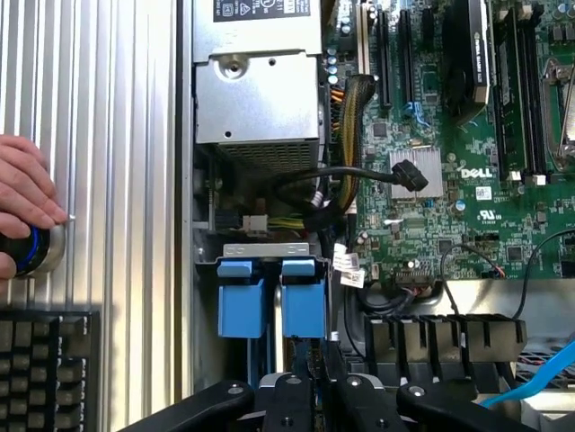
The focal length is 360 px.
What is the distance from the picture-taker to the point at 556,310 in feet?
1.013

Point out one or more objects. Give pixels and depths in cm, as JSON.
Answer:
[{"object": "keyboard", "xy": [45, 361], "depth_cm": 31.2}, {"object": "disk", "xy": [305, 309], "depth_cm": 17.8}]

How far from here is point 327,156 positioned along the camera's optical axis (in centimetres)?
32.0

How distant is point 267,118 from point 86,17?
33.3 cm

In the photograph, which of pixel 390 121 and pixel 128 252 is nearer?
pixel 390 121

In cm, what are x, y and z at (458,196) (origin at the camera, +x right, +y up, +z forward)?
(15.2, 2.1, 31.1)

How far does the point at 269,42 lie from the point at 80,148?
27.9cm

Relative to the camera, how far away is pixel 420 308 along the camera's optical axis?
12.53 inches

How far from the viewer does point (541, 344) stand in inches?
12.13

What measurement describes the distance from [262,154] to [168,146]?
19.7 cm

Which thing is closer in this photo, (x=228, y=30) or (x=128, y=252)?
(x=228, y=30)

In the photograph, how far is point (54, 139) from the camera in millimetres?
369

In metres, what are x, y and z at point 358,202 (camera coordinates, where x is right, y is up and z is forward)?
(0.065, 0.016, 0.317)

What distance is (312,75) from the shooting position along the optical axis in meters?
0.178

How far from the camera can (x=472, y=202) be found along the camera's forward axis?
1.017 feet

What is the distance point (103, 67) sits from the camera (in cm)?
37.2

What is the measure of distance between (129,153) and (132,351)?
19.8 cm

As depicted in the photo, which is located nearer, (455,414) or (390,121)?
(455,414)
